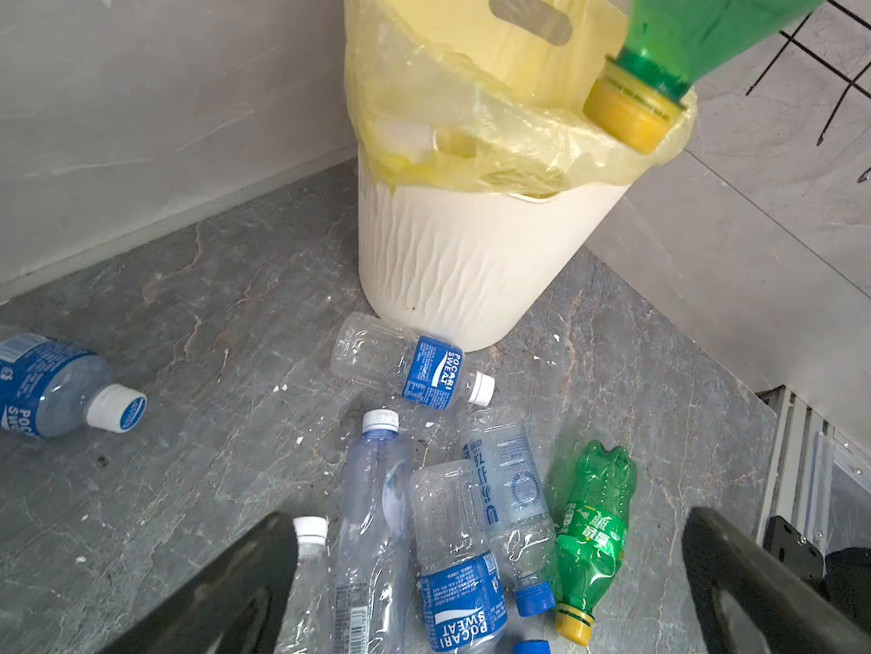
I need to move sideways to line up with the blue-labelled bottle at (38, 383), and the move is 12.4 inches to the left.
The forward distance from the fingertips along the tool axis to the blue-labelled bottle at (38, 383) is 6.7 inches.
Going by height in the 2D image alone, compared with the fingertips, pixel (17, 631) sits lower.
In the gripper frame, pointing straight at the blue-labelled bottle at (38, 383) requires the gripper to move down.
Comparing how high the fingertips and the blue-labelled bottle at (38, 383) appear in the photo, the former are lower.
